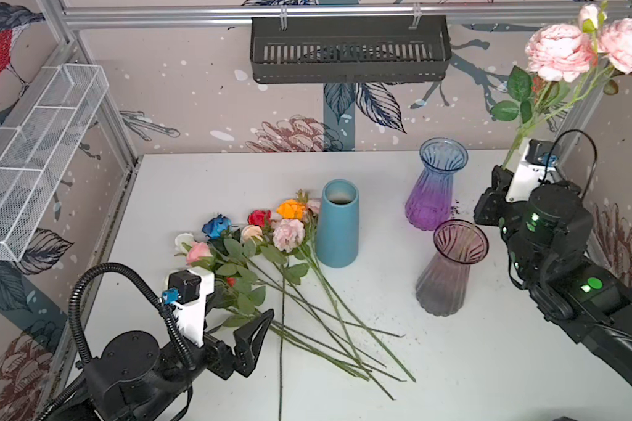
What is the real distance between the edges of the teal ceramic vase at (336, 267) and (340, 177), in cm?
23.0
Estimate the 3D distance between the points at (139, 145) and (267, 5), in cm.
56.2
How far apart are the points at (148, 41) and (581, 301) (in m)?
0.985
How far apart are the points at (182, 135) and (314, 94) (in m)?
0.395
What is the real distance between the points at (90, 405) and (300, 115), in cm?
86.5
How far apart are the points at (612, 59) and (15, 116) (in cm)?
94.1
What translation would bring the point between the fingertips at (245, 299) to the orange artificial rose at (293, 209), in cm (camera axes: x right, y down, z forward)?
4.4, -11.7, 42.3
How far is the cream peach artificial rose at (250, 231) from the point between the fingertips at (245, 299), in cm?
39.7
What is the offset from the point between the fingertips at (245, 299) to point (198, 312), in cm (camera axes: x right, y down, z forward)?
-4.0, -1.0, -10.4
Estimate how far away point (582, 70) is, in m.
0.560
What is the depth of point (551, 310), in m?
0.522
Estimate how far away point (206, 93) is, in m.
1.146
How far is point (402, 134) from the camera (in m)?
1.256
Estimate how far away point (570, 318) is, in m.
0.511
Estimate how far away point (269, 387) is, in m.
0.852
